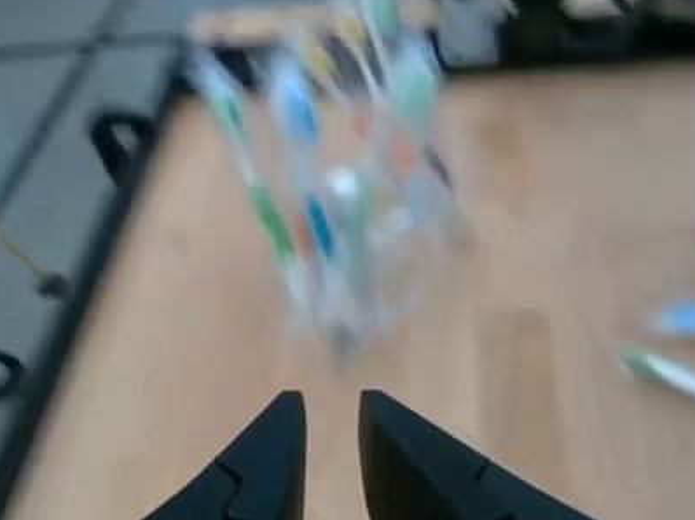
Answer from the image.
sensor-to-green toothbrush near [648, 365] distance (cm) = 34.8
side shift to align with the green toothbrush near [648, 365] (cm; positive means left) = -22.1
